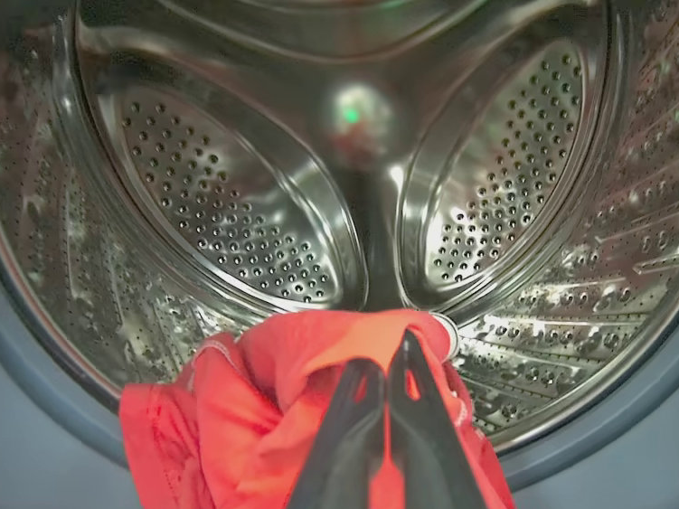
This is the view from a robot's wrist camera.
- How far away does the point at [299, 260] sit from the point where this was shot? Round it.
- 0.47 metres, roughly.
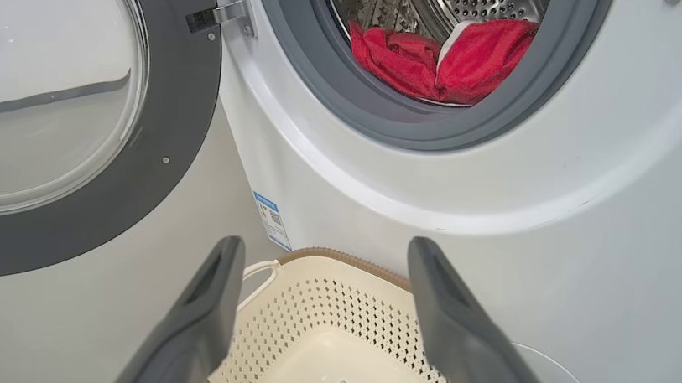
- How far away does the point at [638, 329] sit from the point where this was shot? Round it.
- 0.30 metres, roughly.
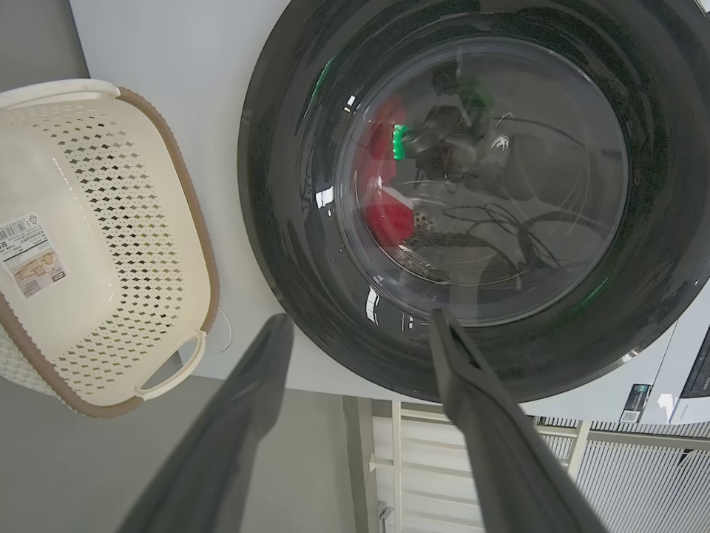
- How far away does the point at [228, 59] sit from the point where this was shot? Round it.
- 0.36 metres, roughly.
